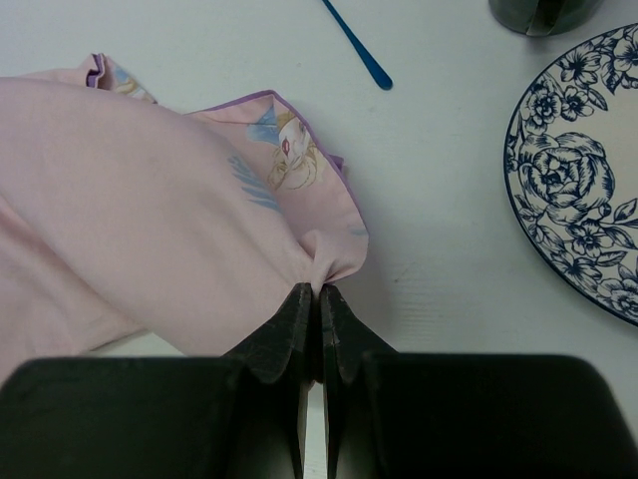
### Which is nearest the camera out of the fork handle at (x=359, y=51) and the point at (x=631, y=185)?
the point at (x=631, y=185)

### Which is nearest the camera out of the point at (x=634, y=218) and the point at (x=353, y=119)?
the point at (x=634, y=218)

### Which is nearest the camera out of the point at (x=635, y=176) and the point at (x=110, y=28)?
the point at (x=635, y=176)

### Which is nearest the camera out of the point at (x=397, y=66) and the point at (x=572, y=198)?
the point at (x=572, y=198)

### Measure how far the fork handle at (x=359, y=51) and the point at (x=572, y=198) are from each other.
20.5cm

